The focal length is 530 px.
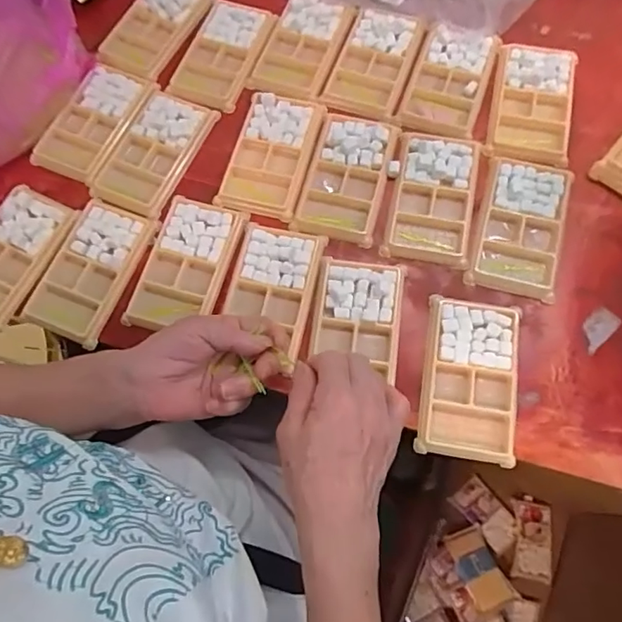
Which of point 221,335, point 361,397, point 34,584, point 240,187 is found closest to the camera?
point 34,584

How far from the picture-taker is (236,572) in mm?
371

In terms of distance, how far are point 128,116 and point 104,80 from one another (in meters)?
0.055

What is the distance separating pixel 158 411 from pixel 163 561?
0.130 metres

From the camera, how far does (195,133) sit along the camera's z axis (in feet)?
1.807

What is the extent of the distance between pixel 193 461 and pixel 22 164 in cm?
36.8

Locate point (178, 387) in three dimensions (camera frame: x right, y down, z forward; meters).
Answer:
(-0.098, 0.056, 0.392)

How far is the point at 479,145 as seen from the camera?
52.8 cm

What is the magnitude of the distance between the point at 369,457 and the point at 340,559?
6.3 cm

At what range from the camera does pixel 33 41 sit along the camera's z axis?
563 millimetres

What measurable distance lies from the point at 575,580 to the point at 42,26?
1145 millimetres

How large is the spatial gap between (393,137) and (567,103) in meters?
0.182

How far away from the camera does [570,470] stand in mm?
431

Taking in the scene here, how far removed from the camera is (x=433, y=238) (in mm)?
500

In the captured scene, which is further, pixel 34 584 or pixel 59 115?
pixel 59 115

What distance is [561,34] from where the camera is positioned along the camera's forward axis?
1.943ft

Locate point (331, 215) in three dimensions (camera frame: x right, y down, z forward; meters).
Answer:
(0.020, -0.093, 0.518)

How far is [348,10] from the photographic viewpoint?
600 millimetres

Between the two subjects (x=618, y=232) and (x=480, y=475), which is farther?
(x=480, y=475)

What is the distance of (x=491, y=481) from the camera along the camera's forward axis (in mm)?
1053

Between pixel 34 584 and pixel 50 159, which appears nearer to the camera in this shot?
pixel 34 584

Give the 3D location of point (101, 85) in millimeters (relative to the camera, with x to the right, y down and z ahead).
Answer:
(-229, -246, 579)

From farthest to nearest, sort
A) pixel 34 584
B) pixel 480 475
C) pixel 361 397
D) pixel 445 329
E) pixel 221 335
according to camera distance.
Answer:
pixel 480 475 → pixel 445 329 → pixel 221 335 → pixel 361 397 → pixel 34 584
